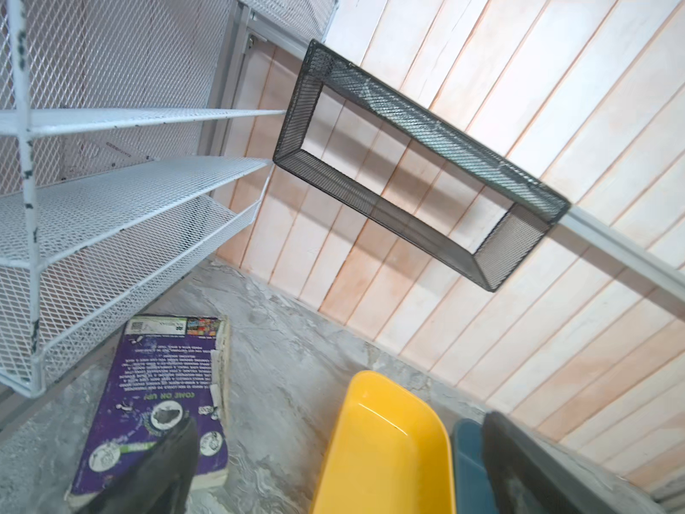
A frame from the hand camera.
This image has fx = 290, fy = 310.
extra depth of the surface at (415, 65) over the surface at (115, 461):
172 mm
farther one between the surface at (417, 61) and the surface at (259, 251):
The surface at (259, 251)
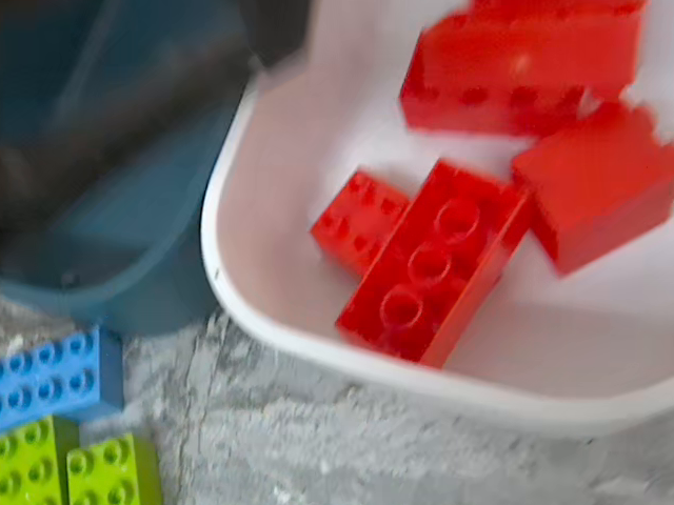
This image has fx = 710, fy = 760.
extra depth of the surface at (415, 7) over the surface at (448, 73):
78 mm
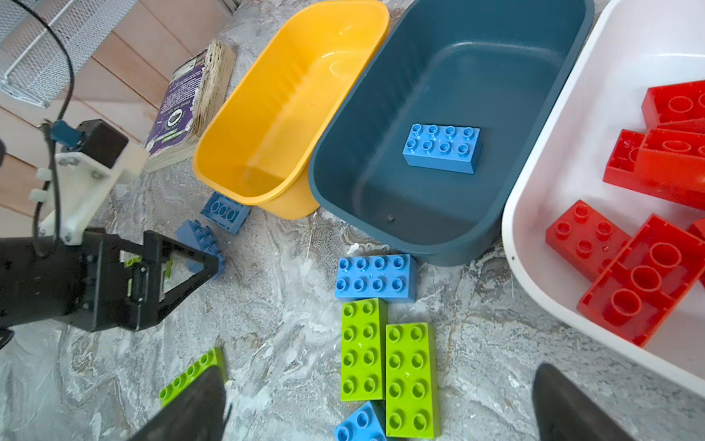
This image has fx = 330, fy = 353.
extra depth of the surface at (402, 169) over the surface at (562, 311):
156 mm
